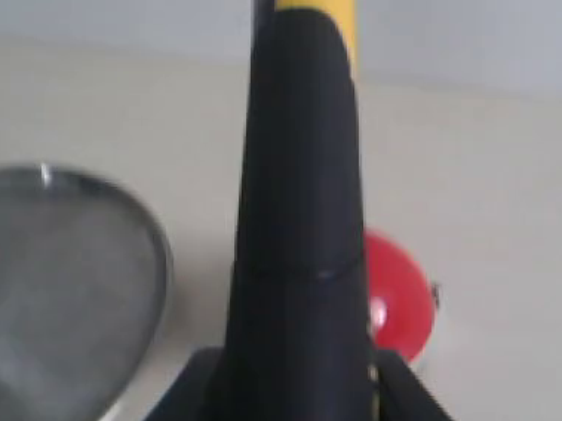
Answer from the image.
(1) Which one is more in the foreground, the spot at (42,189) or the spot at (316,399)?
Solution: The nearer one is the spot at (316,399).
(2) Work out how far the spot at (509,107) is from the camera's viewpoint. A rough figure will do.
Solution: Maybe 0.51 m.
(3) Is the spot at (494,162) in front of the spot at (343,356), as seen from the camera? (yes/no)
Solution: No
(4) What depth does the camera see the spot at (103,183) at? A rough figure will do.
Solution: It's about 0.48 m away.
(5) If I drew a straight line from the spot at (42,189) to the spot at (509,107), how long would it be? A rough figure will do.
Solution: About 0.32 m, straight-line.
